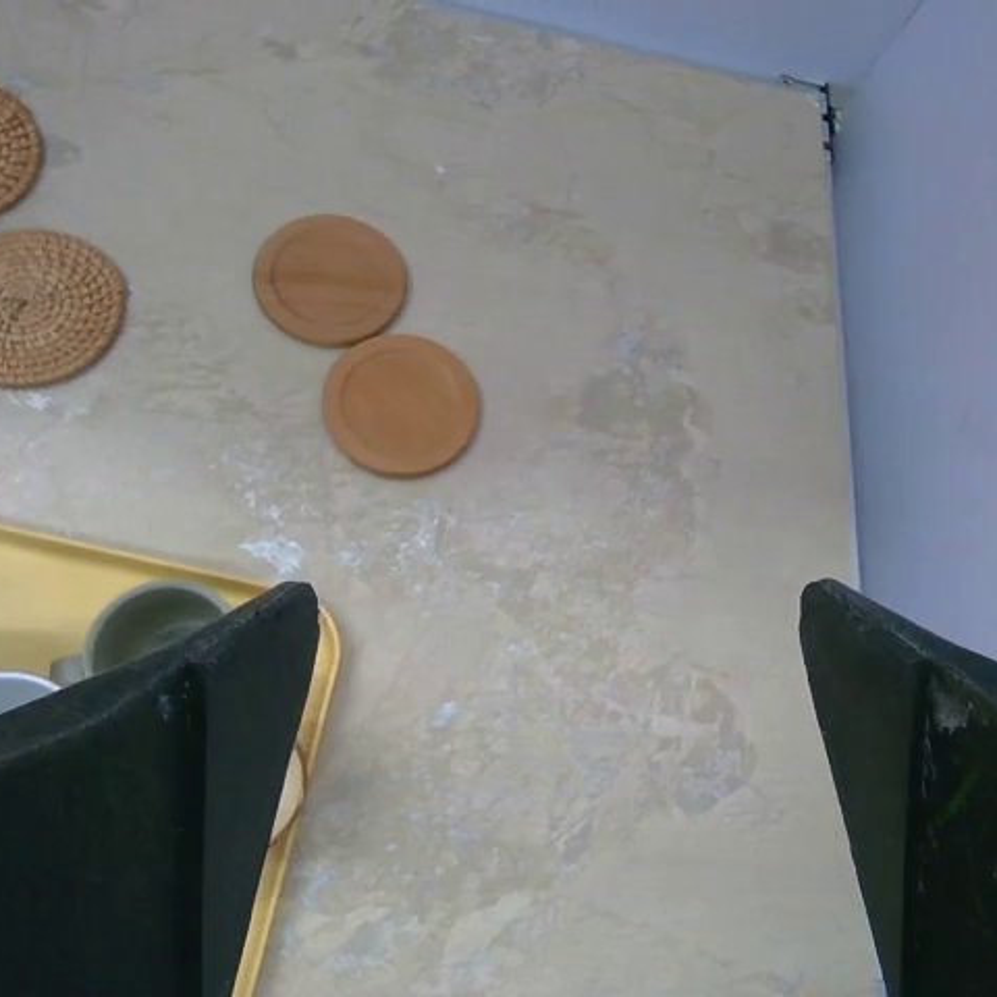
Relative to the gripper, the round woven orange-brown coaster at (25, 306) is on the left.
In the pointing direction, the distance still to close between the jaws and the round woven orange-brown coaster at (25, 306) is 28.7 cm.
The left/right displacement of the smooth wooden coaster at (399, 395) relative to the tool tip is 9.5 cm to the left.
